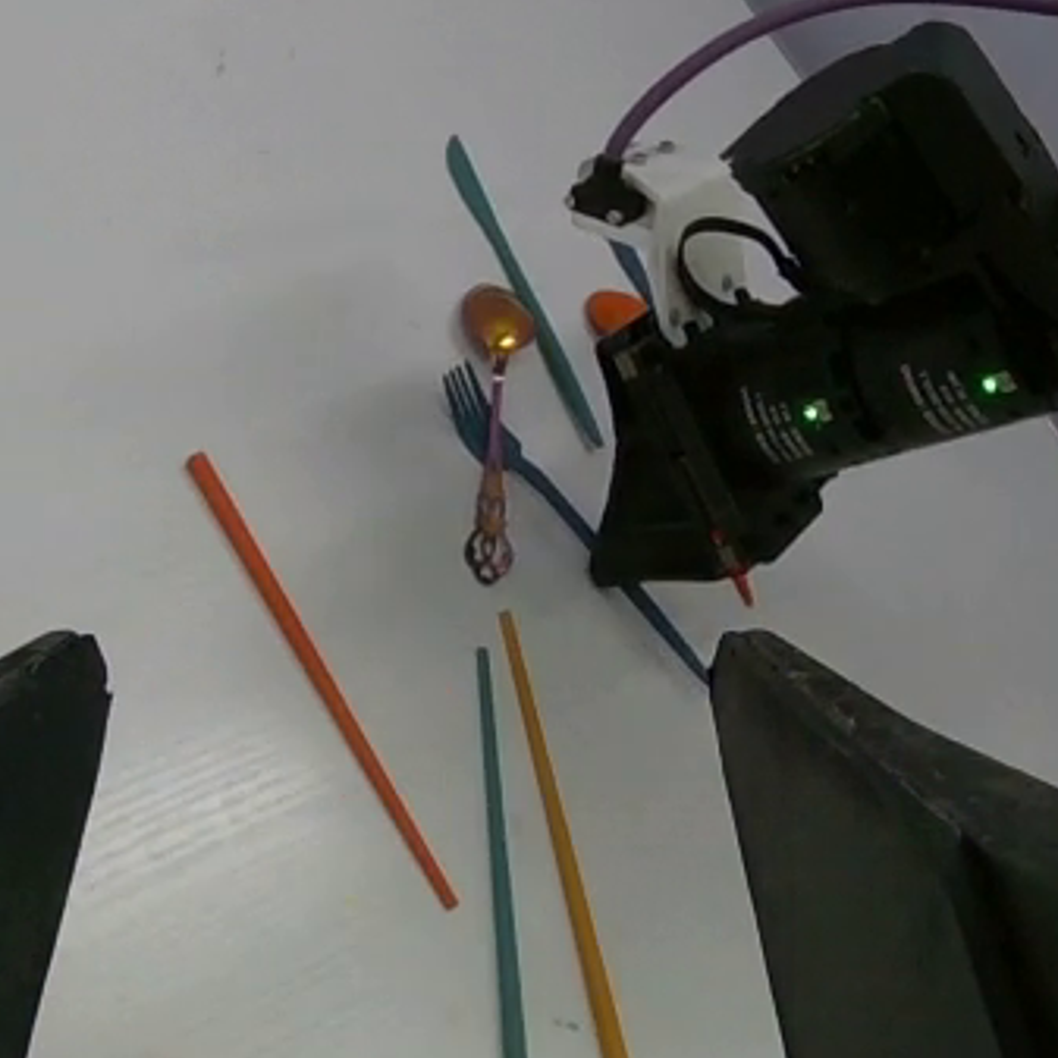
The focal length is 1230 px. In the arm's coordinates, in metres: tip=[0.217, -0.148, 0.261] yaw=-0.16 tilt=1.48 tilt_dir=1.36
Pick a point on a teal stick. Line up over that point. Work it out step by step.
Teal stick: at (491, 751)
Going straight down, the gripper lands at: (20, 1024)
Error right in the image ≈ 0.153 m
Error up in the image ≈ 0.109 m
Image right, in the arm's axes = (cos(yaw), sin(yaw)) = (cos(-0.16), sin(-0.16)) = (0.987, -0.159)
Image up, in the arm's axes = (-sin(yaw), cos(yaw)) = (0.159, 0.987)
Move = error right × image right + error up × image up = 0.153 × (0.987, -0.159) + 0.109 × (0.159, 0.987) = (0.168, 0.083) m
Goal = tip + move = (0.217, -0.148) + (0.168, 0.083) = (0.385, -0.065) m
Distance to move = √(0.168² + 0.083²) = 0.187 m
Lined up already (within 0.02 m)? 0.187 ≥ 0.02, so no
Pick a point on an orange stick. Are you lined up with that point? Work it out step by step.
Orange stick: at (205, 475)
Going straight down, the gripper lands at: (20, 1024)
Error right in the image ≈ 0.032 m
Error up in the image ≈ 0.193 m
Image right, in the arm's axes = (cos(yaw), sin(yaw)) = (cos(-0.16), sin(-0.16)) = (0.987, -0.159)
Image up, in the arm's axes = (-sin(yaw), cos(yaw)) = (0.159, 0.987)
Move = error right × image right + error up × image up = 0.032 × (0.987, -0.159) + 0.193 × (0.159, 0.987) = (0.062, 0.185) m
Goal = tip + move = (0.217, -0.148) + (0.062, 0.185) = (0.279, 0.037) m
Distance to move = √(0.062² + 0.185²) = 0.195 m
Lined up (within 0.02 m)? 0.195 ≥ 0.02, so no
